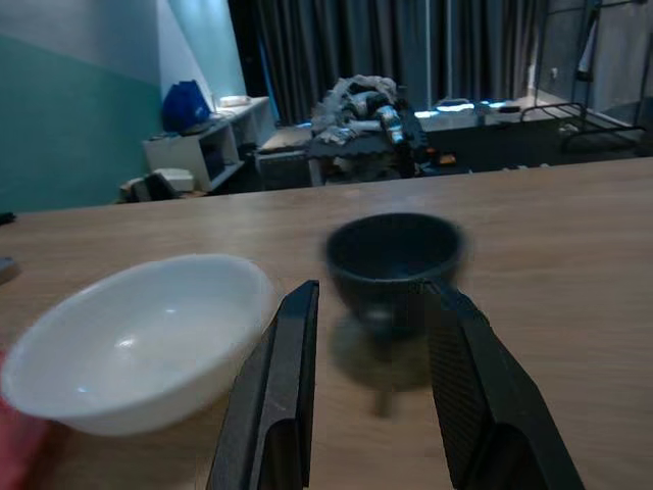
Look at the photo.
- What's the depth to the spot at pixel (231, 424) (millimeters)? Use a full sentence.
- The camera sees the spot at pixel (231, 424) at a depth of 68 mm.
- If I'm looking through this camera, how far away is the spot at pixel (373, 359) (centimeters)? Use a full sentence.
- The spot at pixel (373, 359) sits 26.1 cm from the camera.
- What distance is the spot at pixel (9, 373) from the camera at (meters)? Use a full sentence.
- The z-distance from the camera to the spot at pixel (9, 373) is 0.226 m.
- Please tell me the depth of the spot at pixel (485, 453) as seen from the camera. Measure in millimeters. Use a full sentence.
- The estimated depth of the spot at pixel (485, 453) from the camera is 69 mm.
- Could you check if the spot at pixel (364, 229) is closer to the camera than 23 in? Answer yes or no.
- Yes.
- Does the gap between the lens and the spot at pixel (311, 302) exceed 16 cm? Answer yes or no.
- No.
